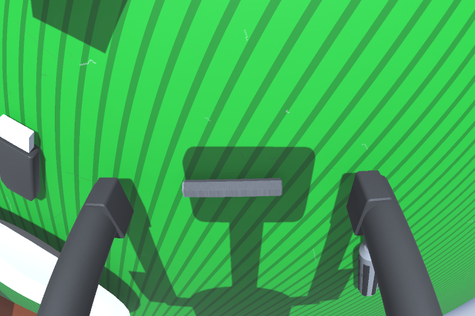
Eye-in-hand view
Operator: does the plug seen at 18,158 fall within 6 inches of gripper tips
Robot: Yes
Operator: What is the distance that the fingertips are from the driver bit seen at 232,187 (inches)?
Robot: 0.2 inches
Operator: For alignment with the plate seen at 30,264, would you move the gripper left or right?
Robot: Left
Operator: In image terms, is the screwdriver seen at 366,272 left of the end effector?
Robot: No
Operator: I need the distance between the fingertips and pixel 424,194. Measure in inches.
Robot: 3.8 inches
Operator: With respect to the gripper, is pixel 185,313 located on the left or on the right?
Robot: Left
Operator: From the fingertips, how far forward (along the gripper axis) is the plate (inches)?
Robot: 0.2 inches
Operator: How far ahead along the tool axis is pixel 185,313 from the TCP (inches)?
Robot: 0.5 inches
